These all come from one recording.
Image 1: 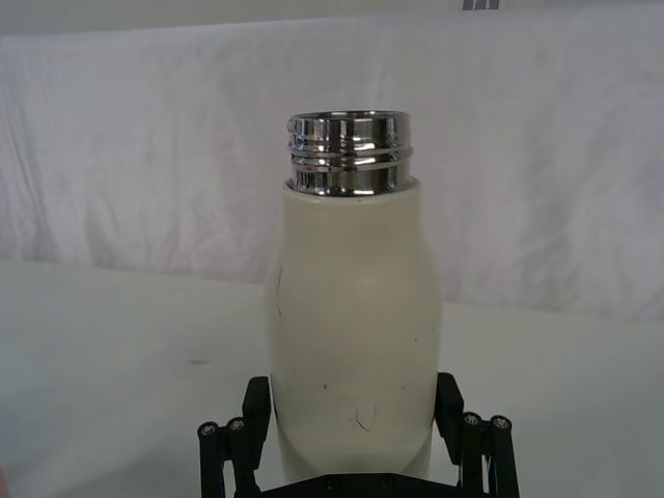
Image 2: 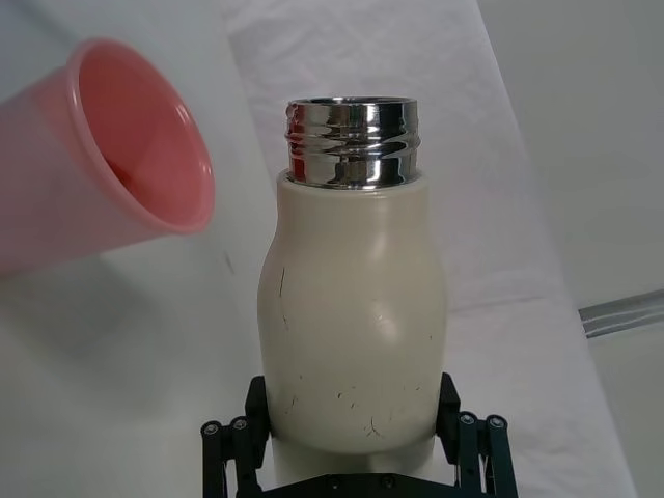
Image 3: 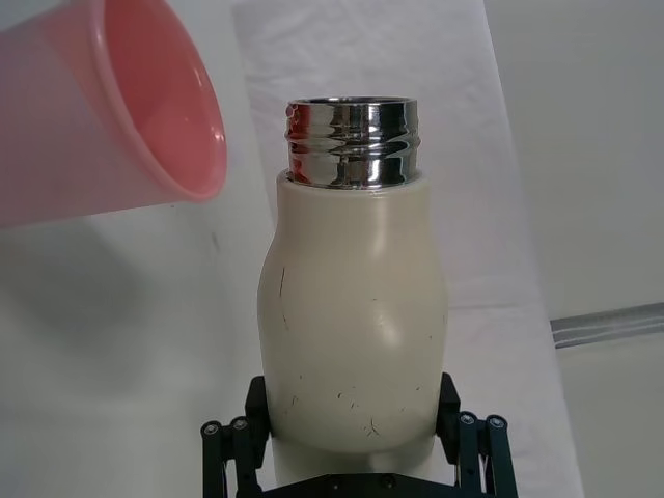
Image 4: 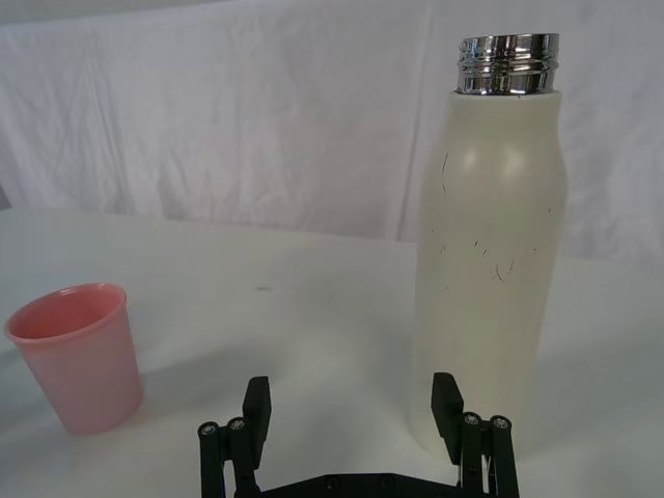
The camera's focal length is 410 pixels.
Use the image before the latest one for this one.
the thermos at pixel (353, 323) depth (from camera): 12.5 centimetres
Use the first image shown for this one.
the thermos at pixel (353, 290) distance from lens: 12.5 centimetres
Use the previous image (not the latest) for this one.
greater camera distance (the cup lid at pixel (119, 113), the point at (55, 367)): the point at (55, 367)
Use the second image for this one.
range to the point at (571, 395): 49.9 centimetres
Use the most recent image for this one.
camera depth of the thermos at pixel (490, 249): 18.1 centimetres
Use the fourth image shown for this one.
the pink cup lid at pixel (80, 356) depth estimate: 24.5 centimetres
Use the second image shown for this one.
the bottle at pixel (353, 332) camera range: 12.5 centimetres
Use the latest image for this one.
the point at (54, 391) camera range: 25.1 centimetres
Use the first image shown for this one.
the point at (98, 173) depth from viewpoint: 59.8 centimetres
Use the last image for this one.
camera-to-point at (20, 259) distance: 55.1 centimetres
